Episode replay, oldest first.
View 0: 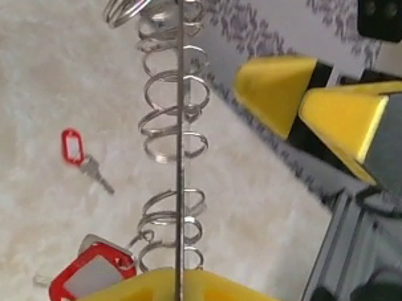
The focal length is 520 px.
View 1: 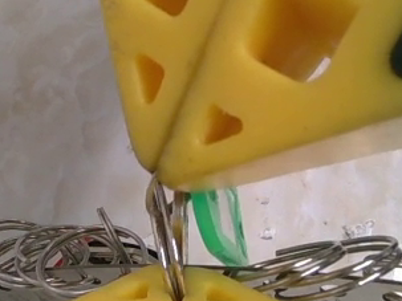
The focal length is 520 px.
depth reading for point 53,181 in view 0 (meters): 0.538
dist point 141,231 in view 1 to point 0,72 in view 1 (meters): 0.124
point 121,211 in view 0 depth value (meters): 0.573
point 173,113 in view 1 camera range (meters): 0.069
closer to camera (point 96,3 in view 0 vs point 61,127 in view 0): point 61,127 in view 0
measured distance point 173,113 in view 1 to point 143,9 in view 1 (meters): 0.014
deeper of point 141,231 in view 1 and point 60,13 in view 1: point 60,13 in view 1
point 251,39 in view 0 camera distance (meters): 0.816
